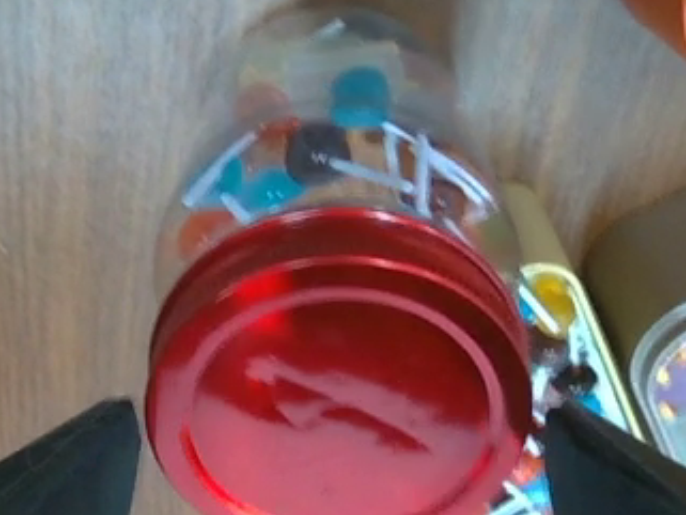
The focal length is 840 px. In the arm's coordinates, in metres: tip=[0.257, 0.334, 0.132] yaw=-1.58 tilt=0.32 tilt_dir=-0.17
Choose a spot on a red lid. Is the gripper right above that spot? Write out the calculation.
Red lid: pixel (338, 392)
Where the gripper would land: (336, 411)
Error right in the picture ≈ 0.001 m
Error up in the picture ≈ 0.013 m
Picture right, in the arm's axes = (cos(yaw), sin(yaw)) = (cos(-1.58), sin(-1.58)) = (-0.009, -1.000)
Picture up, in the arm's axes = (-sin(yaw), cos(yaw)) = (1.000, -0.009)
Move = error right × picture right + error up × picture up = 0.001 × (-0.009, -1.000) + 0.013 × (1.000, -0.009) = (0.013, -0.001) m
Target = tip + move = (0.257, 0.334) + (0.013, -0.001) = (0.270, 0.333) m
Distance to move = √(0.013² + (-0.001)²) = 0.013 m
Lined up (within 0.02 m)? 0.013 < 0.02, so yes
